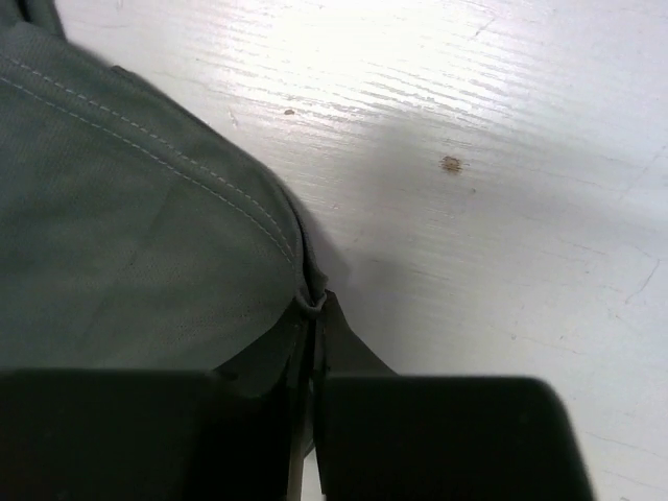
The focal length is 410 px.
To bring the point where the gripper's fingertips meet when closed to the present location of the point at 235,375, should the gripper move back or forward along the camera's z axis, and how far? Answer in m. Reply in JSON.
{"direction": "back", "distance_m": 0.075}

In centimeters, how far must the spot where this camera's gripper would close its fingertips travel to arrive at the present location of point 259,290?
2.2

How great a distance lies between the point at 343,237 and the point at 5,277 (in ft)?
0.440

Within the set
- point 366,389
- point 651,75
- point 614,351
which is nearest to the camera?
point 366,389

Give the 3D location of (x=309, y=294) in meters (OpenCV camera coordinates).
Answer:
(-0.008, 0.013, 0.140)

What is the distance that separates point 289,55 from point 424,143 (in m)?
0.051

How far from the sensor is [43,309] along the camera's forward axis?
0.163 meters

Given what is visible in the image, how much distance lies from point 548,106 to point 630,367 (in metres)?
0.096

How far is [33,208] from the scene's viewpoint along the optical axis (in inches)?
5.83

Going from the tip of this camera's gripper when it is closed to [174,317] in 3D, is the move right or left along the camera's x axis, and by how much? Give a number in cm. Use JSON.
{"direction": "left", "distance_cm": 5.6}

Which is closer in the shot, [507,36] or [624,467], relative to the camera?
[507,36]

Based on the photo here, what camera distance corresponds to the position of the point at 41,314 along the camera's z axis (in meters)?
0.163

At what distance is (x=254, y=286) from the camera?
15.0 centimetres

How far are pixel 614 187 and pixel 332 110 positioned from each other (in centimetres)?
9.3

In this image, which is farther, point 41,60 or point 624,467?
point 624,467

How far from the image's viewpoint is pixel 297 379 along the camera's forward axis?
7.6 cm

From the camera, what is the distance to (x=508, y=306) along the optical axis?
142 mm

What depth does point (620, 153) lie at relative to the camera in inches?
4.92

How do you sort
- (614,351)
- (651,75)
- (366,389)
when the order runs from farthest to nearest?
(614,351) → (651,75) → (366,389)

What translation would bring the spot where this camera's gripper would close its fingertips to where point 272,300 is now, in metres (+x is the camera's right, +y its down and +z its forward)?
(-0.016, -0.001, 0.002)

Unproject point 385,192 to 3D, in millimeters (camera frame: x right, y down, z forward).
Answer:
(17, -21, 136)

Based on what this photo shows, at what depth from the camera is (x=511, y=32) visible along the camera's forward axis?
119 millimetres

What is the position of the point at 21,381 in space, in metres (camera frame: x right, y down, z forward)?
(-0.026, 0.010, 0.033)

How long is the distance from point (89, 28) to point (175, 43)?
0.098 feet

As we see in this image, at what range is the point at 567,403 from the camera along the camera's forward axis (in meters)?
0.150

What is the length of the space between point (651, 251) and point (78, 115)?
0.196 metres
